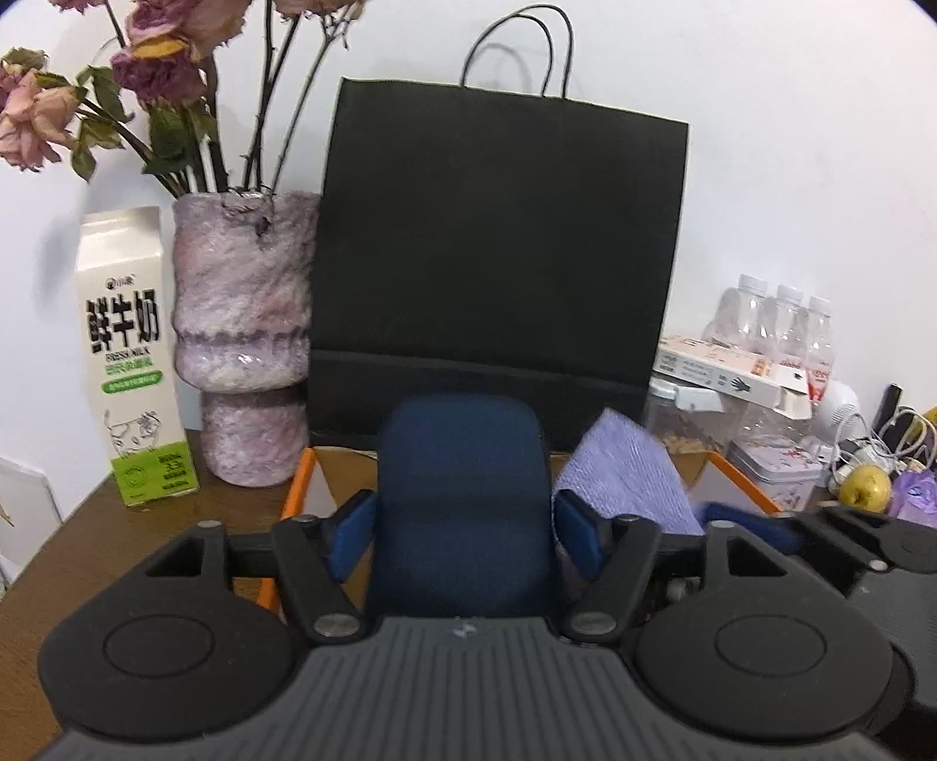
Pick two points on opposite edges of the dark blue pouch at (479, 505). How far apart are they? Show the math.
True size ~ 5.3 cm
Edge pixels: (377, 511), (549, 502)
Size in the image = sqrt((549 - 377)**2 + (511 - 502)**2) = 172 px
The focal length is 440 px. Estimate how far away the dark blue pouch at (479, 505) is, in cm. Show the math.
Depth = focal length * true size / size in the image = 440 * 5.3 / 172 = 13.6 cm
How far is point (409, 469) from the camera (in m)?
0.138
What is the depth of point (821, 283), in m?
0.395
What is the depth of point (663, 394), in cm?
31.5
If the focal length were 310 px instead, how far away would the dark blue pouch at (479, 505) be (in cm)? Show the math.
Depth = focal length * true size / size in the image = 310 * 5.3 / 172 = 9.6 cm
